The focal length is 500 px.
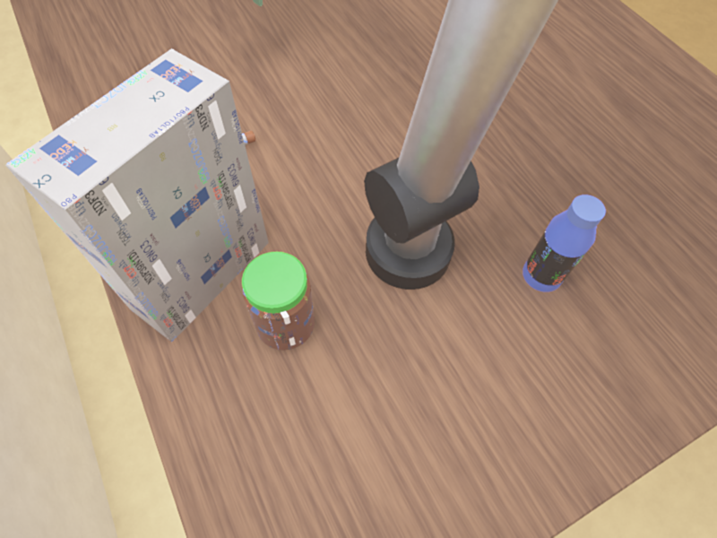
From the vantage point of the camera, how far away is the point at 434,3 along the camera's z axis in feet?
2.698

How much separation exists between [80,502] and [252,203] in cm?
89.0

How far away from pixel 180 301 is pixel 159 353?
0.215 feet

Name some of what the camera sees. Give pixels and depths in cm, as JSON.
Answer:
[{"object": "bottle", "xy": [564, 244], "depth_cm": 48.6}, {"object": "jar", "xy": [279, 299], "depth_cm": 43.5}, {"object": "box", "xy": [154, 190], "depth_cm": 38.1}]

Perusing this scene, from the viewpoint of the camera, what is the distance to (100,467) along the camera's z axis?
120.9 centimetres

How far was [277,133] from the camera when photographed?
671 millimetres

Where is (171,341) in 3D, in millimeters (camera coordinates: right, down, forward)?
(-193, 74, 519)

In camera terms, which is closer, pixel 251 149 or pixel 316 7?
pixel 251 149

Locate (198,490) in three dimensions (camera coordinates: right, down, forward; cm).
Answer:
(-14.4, 19.9, 45.2)

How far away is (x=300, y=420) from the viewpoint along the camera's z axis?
19.10 inches

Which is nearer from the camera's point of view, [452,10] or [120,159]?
[452,10]

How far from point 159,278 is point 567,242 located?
38.0 cm

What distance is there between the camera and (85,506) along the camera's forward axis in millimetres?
1051

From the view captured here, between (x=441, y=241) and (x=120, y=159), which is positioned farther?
(x=441, y=241)

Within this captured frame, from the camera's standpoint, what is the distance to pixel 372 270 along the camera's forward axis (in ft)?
1.846

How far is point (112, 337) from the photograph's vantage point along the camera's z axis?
1.374 meters

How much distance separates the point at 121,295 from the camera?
0.490m

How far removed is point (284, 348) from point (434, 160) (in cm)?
24.4
